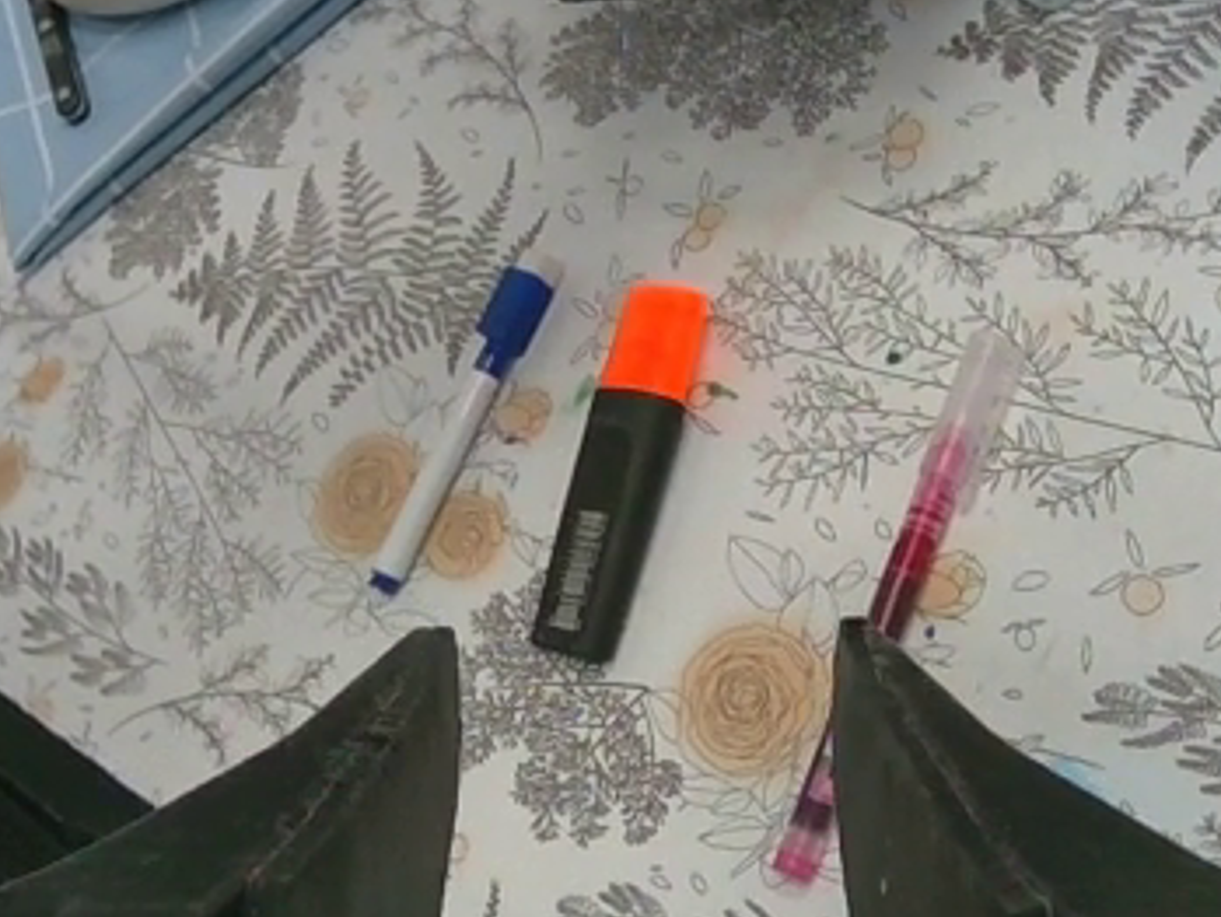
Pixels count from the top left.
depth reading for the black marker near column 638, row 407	37.2 centimeters
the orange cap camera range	38.0 centimeters
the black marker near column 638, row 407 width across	2.4 centimeters
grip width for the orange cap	2.5 centimeters
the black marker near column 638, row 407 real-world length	10.6 centimeters
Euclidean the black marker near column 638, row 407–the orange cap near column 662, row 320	2.7 centimeters
